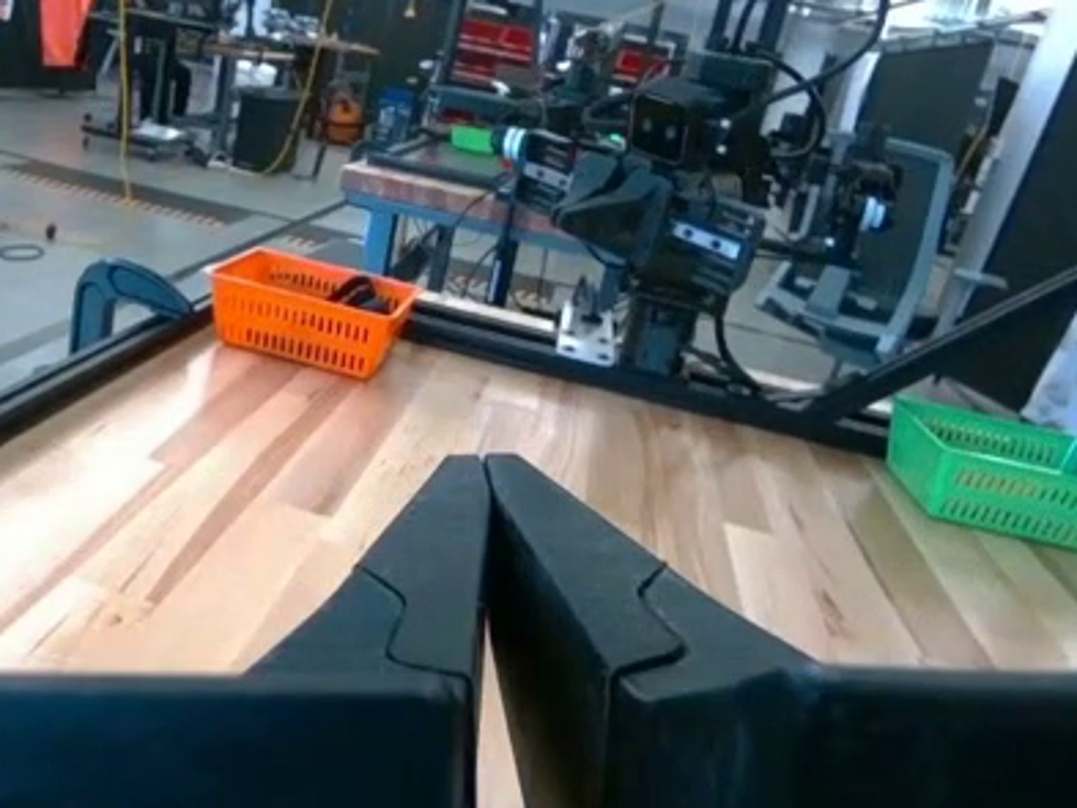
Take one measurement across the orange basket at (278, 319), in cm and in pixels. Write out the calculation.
Physical size ≈ 14.4 cm
Opposite edges: (212, 287), (395, 333)
Size in pixels = √((395 − 212)² + (333 − 287)²) = 189 px
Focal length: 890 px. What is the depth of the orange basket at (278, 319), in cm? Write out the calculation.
Depth = focal length × physical size ÷ size in pixels = 890 × 14.4 ÷ 189 = 67.8 cm
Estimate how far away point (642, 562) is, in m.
0.076
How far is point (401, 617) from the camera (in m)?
0.065
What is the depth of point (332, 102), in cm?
536.7
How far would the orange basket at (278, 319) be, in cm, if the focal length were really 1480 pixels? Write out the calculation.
Depth = focal length × physical size ÷ size in pixels = 1480 × 14.4 ÷ 189 = 112.8 cm
